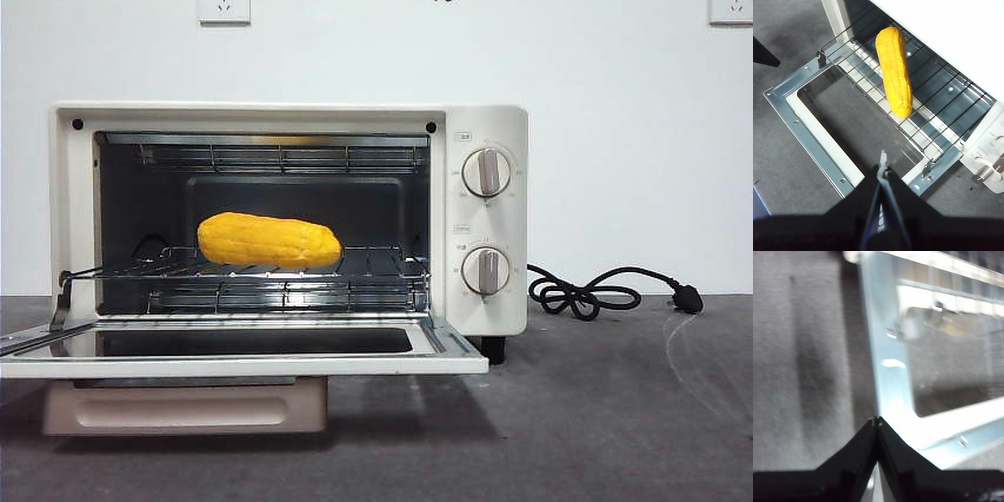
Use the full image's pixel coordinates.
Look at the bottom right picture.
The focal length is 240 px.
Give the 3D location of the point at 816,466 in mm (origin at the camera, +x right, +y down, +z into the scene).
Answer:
(-47, 68, 179)

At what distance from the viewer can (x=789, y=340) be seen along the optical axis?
0.174 metres

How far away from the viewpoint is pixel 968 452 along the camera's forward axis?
0.689ft

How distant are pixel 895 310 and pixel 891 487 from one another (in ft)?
0.412

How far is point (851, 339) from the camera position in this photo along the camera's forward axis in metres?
0.204

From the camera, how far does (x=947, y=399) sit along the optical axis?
271mm

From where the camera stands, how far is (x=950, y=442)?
0.657ft

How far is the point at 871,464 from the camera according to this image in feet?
0.332

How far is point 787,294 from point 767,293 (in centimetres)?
1.3

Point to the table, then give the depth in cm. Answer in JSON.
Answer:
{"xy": [768, 366], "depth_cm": 16.4}

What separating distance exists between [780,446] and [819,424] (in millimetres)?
31

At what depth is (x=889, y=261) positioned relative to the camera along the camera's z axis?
6.91 inches

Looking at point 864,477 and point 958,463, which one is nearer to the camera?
point 864,477

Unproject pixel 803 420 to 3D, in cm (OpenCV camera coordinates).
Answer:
(-5.5, 3.3, 17.5)

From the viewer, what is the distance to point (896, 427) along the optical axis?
0.537ft

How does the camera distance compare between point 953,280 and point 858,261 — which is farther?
point 953,280

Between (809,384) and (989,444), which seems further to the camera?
(989,444)

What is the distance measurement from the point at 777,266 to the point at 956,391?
0.220 meters
